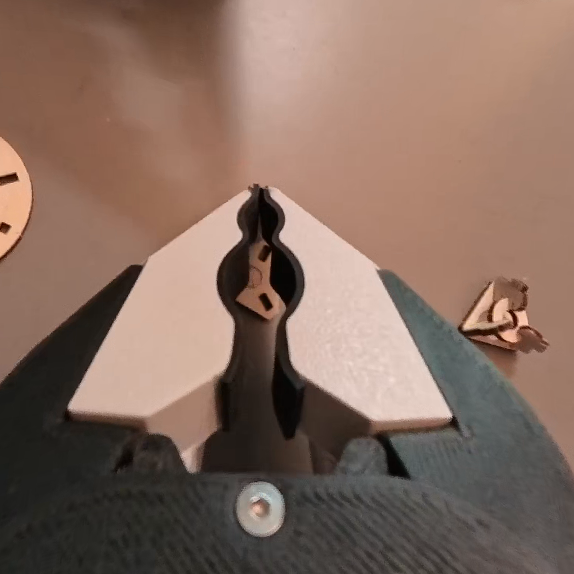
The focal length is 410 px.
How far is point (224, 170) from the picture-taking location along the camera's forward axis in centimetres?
14.9

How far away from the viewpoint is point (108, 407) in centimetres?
6.7

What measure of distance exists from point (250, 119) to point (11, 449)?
132 millimetres

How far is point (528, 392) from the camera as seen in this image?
0.186 meters

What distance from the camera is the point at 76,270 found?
0.427ft

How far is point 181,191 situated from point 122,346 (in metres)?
0.082

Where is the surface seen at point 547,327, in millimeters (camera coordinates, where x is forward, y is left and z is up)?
(194, -115, -15)

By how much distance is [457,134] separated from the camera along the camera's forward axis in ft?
0.617

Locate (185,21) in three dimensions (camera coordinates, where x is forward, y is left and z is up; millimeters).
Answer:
(148, 41, 107)

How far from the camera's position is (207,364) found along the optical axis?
0.244 feet

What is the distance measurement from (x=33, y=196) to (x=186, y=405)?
0.101 metres

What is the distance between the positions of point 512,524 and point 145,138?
14.2 centimetres

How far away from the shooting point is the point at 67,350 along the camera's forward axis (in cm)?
7.5

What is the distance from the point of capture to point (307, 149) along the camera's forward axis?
162 millimetres

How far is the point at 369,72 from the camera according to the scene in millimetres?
175

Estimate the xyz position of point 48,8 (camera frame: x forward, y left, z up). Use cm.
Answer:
(13.1, 8.7, 10.2)
